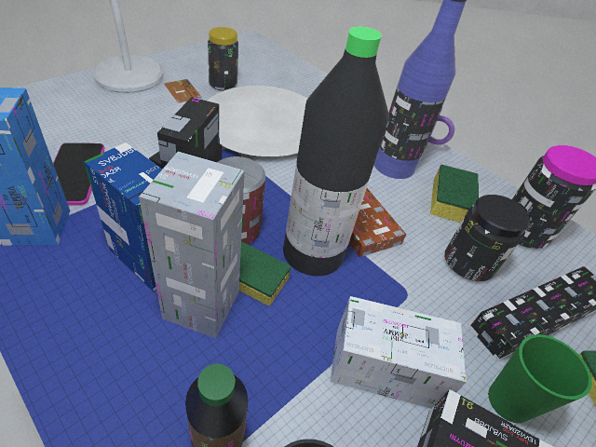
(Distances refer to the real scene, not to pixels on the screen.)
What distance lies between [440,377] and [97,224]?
487 millimetres

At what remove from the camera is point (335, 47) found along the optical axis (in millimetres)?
2751

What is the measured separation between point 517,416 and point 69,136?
781mm

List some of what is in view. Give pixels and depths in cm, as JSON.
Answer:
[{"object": "bottle", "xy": [335, 157], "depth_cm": 44.4}, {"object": "box", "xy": [540, 311], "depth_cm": 54.9}, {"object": "jar", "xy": [486, 237], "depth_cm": 55.7}]

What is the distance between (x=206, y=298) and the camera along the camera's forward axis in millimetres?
445

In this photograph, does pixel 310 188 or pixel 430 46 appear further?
pixel 430 46

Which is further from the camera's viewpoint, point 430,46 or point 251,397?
point 430,46

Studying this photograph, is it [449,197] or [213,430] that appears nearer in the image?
[213,430]

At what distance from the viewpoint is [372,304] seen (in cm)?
47.5

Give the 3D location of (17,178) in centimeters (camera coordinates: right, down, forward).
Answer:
(-33.0, -5.3, 47.6)

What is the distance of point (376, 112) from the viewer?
16.71 inches

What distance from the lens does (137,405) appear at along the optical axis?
1.429 ft

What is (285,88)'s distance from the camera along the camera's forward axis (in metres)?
0.941

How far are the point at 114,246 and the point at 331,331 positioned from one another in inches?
11.96

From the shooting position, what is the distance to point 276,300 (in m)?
0.550

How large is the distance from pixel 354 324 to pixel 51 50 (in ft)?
8.518

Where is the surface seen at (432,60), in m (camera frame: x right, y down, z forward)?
(0.190, -0.232, 0.620)

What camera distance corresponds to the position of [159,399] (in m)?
0.443
